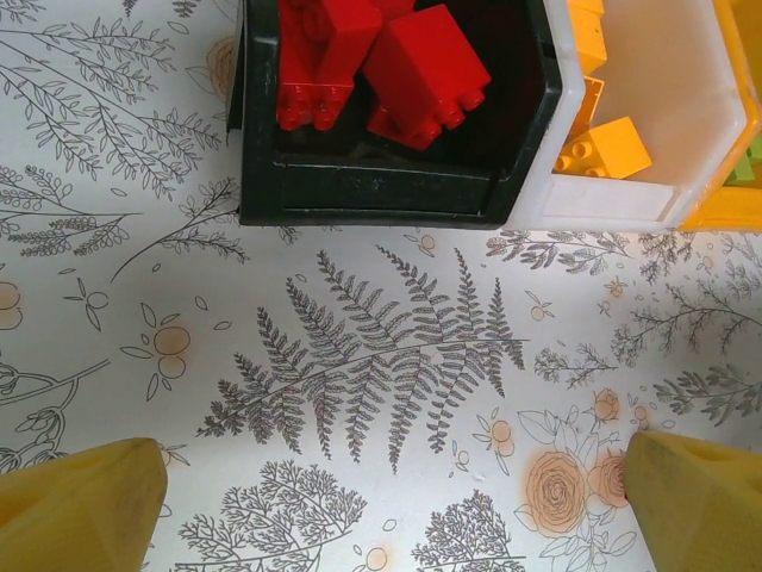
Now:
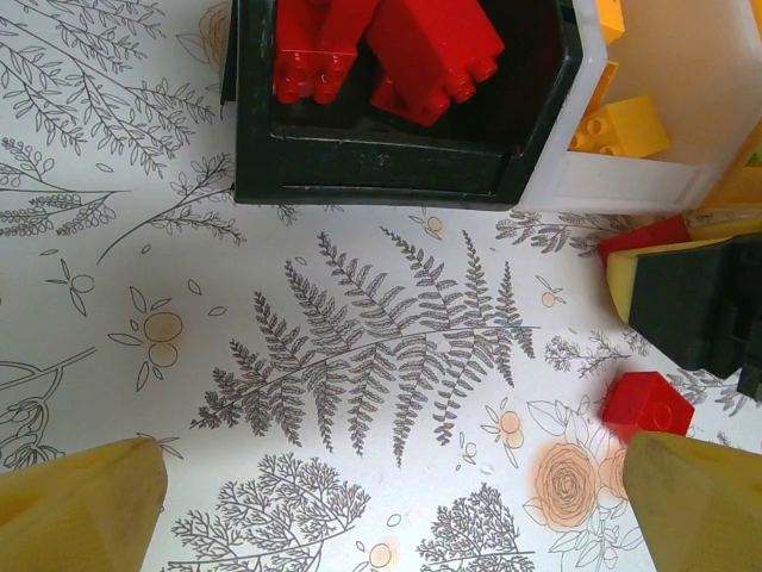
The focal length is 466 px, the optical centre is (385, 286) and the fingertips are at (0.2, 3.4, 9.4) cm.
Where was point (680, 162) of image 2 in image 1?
[660, 183]
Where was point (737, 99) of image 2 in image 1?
[711, 123]
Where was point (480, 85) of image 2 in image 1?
[469, 113]
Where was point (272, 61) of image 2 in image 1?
[275, 96]
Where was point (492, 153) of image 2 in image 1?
[480, 176]
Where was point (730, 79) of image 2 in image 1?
[704, 104]
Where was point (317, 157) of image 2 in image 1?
[316, 183]
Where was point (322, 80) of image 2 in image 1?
[321, 109]
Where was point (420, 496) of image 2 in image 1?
[415, 502]
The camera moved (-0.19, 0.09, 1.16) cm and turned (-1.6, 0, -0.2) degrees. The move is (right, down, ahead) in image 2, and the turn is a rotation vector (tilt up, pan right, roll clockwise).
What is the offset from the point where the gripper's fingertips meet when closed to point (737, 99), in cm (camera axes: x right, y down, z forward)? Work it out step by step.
Same point in image 1: (711, 123)
Lens distortion: small
With the camera's turn undone = (711, 123) rotated by (1.6, 0, 0.2) degrees = (715, 109)
Parallax in x = 715 − 737 = -22 px
Pixels from centre = 715 − 385 = 330 px
Depth = (focal length × move right − pixels from centre × move ahead) / parallax = (466 × (-0.19) − 330 × 1.16) / (-22) = (-88.54 − 382.8) / (-22) = -471.34 / (-22) = 21.4 cm
Right of the camera ≈ 16.4 cm
Down from the camera ≈ -8.8 cm
From the fingertips = (right, down, depth) − fingertips = (16.4, -8.8, 21.4) − (0.2, 3.4, 9.4) = (16.2, -12.2, 12.0) cm
Is that point where the fingertips would close? no
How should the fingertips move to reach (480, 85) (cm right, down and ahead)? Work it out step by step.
Same point in image 1: (469, 113)
Lens distortion: small
With the camera's turn undone = (469, 113) rotated by (1.6, 0, 0.2) degrees = (471, 98)
Parallax in y = 98 − 85 = 13 px
Pixels from centre = 98 − 286 = -188 px
Depth = (focal length × move down − pixels from centre × move ahead) / parallax = (466 × 0.09 − (-188) × 1.16) / 13 = (41.94 − (-218.08)) / 13 = 260.02 / 13 = 20.0 cm
Right of the camera = (x − centre x) × depth / focal length = (480 − 385) × 20.0 / 466 = 4.1 cm
Down from the camera = (y − centre y) × depth / focal length = (85 − 286) × 20.0 / 466 = -8.6 cm
From the fingertips = (right, down, depth) − fingertips = (4.1, -8.6, 20.0) − (0.2, 3.4, 9.4) = (3.9, -12.0, 10.6) cm
Is that point where the fingertips would close? no
